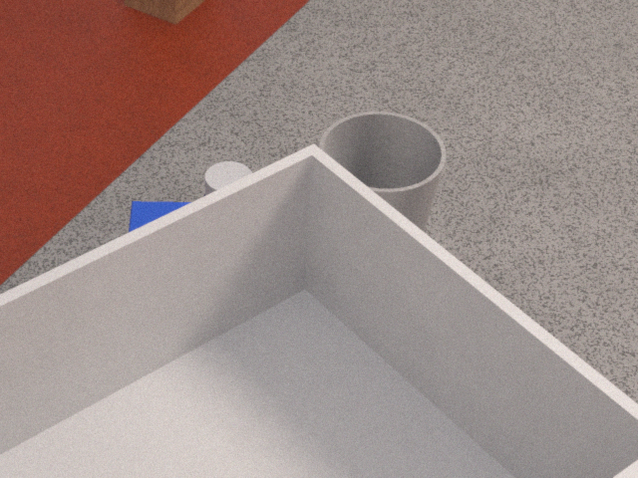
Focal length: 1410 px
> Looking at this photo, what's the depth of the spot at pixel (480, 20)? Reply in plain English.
The distance between the lens and the spot at pixel (480, 20) is 120.7 centimetres.
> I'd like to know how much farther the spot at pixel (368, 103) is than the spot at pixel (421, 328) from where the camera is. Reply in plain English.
The spot at pixel (368, 103) is farther from the camera than the spot at pixel (421, 328) by 25.7 centimetres.
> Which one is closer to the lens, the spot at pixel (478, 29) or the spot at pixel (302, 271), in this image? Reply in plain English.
Of the spot at pixel (478, 29) and the spot at pixel (302, 271), the one in front from the camera's view is the spot at pixel (302, 271).
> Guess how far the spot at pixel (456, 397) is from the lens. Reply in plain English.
The distance from the camera to the spot at pixel (456, 397) is 86.0 centimetres.
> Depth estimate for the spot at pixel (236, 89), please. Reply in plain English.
The distance from the camera to the spot at pixel (236, 89) is 112.1 centimetres.
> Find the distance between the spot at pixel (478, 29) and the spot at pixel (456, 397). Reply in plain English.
In the real scene, the spot at pixel (478, 29) and the spot at pixel (456, 397) are separated by 43.8 centimetres, point to point.
